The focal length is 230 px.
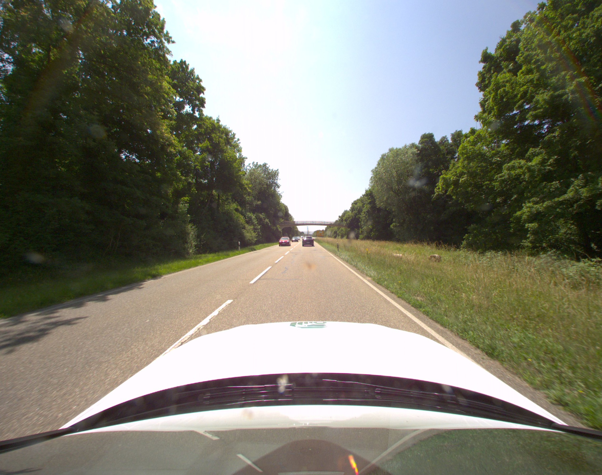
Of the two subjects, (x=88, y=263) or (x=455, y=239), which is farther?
(x=455, y=239)

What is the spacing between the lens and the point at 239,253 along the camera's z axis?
19.4m

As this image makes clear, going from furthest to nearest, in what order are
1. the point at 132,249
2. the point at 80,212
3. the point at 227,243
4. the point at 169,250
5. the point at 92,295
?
the point at 227,243 > the point at 169,250 > the point at 132,249 > the point at 80,212 > the point at 92,295

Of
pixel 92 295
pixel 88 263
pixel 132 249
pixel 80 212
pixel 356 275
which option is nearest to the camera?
pixel 92 295

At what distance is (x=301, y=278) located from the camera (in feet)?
26.8

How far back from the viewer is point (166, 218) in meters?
20.0

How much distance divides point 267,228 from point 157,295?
48.2m

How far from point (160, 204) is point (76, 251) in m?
4.96

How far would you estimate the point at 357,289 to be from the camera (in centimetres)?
635

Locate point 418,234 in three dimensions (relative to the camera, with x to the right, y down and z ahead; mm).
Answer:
(15541, -212, 30977)

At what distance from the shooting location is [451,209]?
29.6m

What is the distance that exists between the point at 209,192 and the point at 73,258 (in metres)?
22.3

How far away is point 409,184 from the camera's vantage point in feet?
94.0

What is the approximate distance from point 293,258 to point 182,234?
36.4 feet

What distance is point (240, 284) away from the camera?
7183mm

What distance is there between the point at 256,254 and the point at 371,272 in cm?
1302

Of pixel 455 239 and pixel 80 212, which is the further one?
pixel 455 239

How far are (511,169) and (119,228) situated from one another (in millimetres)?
23082

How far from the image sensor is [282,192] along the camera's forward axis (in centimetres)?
6183

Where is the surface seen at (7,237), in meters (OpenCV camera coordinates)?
(-10.53, 0.06, 7.97)

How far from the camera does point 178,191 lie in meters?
23.1

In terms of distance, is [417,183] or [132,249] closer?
[132,249]

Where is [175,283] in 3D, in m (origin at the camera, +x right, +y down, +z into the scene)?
(-4.27, 1.54, 7.43)
